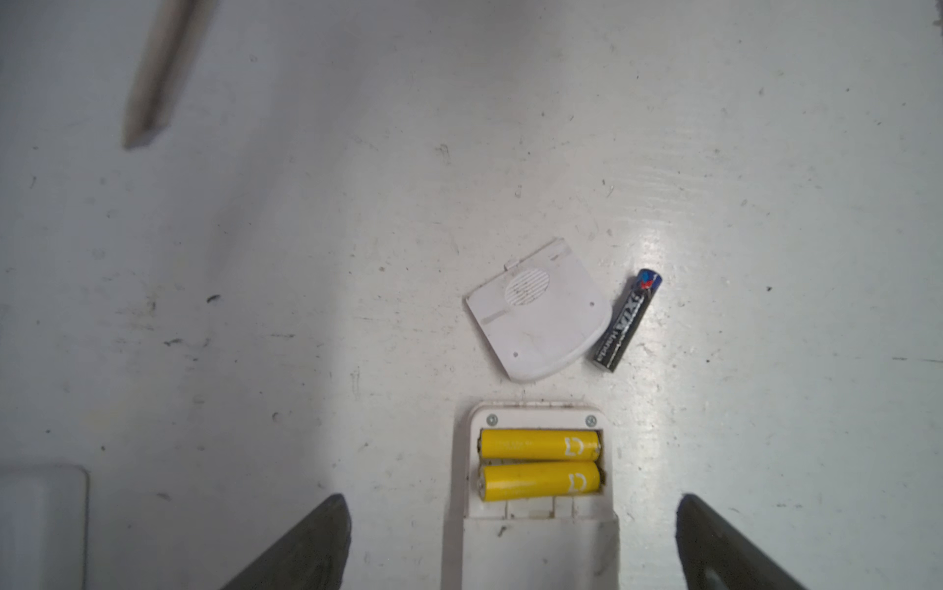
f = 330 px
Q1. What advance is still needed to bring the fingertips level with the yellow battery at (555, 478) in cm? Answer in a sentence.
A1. The forward offset of the yellow battery at (555, 478) from the gripper's fingertips along the approach axis is 1.8 centimeters.

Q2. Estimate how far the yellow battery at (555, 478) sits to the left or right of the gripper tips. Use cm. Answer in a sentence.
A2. I need to move sideways to line up with the yellow battery at (555, 478), and the move is 1.8 centimeters right.

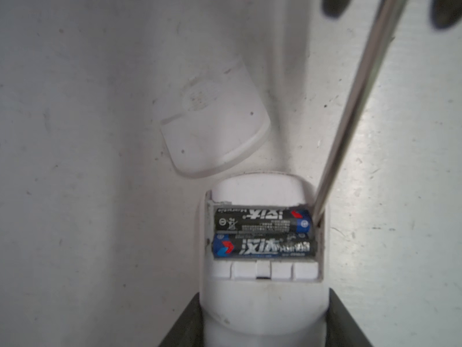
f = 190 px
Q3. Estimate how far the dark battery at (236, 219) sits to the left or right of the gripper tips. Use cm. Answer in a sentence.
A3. I need to move sideways to line up with the dark battery at (236, 219), and the move is 0.6 centimeters left.

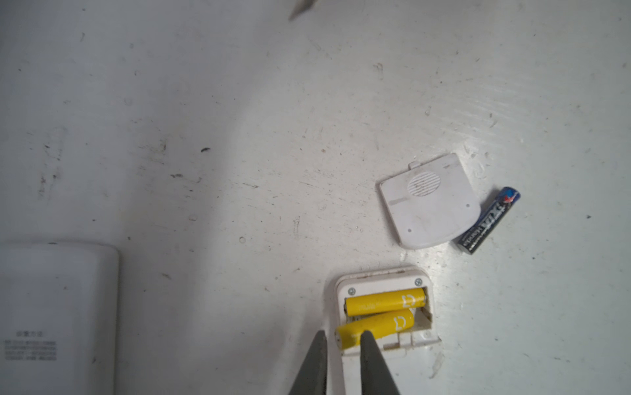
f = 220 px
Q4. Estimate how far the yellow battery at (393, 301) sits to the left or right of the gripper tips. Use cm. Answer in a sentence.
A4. I need to move sideways to line up with the yellow battery at (393, 301), and the move is 2.9 centimeters right.

